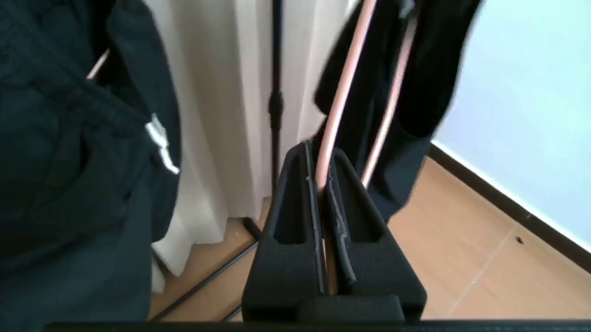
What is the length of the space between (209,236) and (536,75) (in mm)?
1400

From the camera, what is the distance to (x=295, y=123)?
1.055 metres

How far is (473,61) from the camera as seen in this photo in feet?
4.172

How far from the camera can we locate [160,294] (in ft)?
3.731

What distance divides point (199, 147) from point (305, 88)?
36.9cm

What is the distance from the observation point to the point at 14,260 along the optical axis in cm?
25.8

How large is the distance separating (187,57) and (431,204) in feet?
4.232

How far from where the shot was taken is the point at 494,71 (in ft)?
4.013

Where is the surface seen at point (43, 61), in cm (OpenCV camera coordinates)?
(-22.0, -9.4, 26.6)

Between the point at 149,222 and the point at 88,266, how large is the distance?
0.525 ft

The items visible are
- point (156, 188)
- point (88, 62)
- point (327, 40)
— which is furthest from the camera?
point (327, 40)

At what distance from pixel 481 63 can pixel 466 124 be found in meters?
0.294

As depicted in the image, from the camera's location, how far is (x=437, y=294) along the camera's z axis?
47.23 inches

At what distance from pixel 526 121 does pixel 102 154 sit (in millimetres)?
1481

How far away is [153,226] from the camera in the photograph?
60.4 cm

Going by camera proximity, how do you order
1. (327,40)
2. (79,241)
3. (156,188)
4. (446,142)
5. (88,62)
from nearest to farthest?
1. (79,241)
2. (88,62)
3. (156,188)
4. (327,40)
5. (446,142)

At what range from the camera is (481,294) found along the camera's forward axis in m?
1.206

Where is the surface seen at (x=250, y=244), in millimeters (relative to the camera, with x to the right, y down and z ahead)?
(-172, 330, 1275)

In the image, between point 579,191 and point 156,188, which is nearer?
point 156,188

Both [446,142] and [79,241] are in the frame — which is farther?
[446,142]

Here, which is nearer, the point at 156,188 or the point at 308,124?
the point at 156,188

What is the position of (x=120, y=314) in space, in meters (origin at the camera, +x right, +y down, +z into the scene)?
(-0.237, 0.205, 0.414)

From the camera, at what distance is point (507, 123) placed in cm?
128.0
